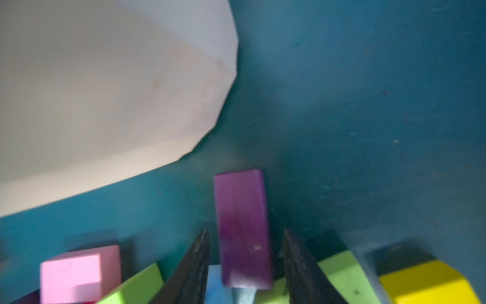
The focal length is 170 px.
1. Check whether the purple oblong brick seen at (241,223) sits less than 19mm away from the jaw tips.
Yep.
